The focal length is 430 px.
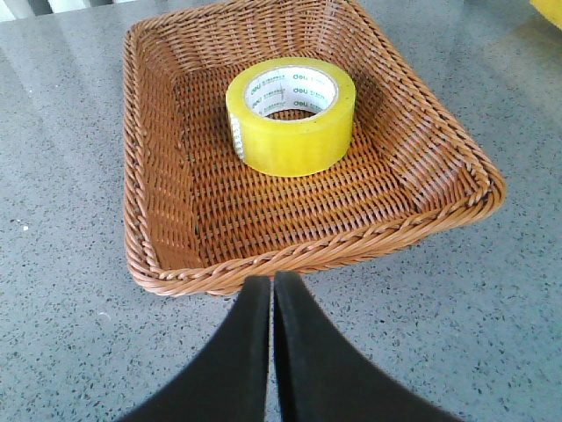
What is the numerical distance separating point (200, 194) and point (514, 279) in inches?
9.62

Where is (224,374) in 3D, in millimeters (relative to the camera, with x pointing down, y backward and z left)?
(29, -69, 9)

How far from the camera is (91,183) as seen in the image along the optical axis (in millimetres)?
390

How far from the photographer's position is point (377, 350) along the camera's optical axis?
0.276m

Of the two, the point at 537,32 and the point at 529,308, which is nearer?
the point at 529,308

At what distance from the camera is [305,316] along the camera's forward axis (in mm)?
87

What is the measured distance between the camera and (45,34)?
1.885 feet

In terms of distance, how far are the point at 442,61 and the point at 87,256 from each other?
41.2 centimetres

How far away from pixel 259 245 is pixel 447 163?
0.493ft

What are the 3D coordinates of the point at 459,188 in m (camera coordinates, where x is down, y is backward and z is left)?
(-0.002, -0.298, -0.122)

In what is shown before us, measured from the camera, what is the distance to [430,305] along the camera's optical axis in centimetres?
29.4

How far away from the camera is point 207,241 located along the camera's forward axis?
1.074 ft

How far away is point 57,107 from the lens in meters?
0.468

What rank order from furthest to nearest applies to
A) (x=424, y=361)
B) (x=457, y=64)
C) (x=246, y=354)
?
(x=457, y=64) > (x=424, y=361) > (x=246, y=354)

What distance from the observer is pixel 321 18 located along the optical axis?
0.481m

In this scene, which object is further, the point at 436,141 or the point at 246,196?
the point at 246,196

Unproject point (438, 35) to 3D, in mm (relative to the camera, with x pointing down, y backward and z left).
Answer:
(-188, -523, -189)

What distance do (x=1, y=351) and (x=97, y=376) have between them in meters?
0.074

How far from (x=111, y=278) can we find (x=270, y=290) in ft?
0.833

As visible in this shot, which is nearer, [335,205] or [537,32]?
[335,205]

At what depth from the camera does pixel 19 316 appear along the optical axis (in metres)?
0.308

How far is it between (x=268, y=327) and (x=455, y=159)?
10.05 inches

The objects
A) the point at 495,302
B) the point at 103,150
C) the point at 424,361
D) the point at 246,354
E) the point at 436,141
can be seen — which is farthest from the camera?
the point at 103,150
